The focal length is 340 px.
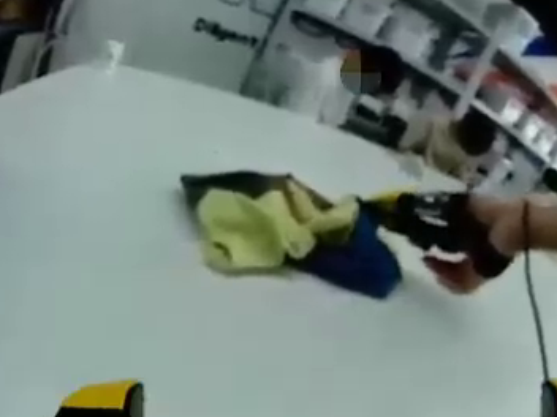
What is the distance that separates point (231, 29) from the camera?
95.62 inches

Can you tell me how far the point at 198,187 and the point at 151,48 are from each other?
8.194ft

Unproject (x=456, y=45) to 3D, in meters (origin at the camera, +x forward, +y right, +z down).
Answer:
(2.606, 1.598, -1.619)

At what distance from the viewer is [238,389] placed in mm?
204

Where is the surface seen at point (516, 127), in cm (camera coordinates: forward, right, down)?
(254.8, 220.7, -84.4)

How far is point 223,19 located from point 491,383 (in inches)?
109.91

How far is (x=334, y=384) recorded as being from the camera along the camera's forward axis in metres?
0.231

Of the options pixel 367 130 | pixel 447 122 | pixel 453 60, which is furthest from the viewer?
pixel 453 60

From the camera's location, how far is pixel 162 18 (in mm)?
2221

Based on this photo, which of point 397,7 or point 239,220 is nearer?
point 239,220

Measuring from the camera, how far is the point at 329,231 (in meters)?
0.365

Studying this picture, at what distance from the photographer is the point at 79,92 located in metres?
0.618

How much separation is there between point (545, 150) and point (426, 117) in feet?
6.657

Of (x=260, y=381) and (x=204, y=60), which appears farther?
(x=204, y=60)

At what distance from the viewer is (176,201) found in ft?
1.279

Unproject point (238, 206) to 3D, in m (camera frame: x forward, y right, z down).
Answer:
(0.349, -0.042, -0.003)

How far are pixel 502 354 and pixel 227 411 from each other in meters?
0.347

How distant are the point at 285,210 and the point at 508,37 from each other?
2.862 m

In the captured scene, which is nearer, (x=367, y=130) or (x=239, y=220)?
(x=239, y=220)

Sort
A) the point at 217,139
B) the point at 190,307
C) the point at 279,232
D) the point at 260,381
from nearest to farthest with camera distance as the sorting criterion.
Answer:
the point at 260,381 < the point at 190,307 < the point at 279,232 < the point at 217,139

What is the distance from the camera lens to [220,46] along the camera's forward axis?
8.154 feet

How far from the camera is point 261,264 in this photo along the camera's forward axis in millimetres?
324

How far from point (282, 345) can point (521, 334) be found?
15.31 inches
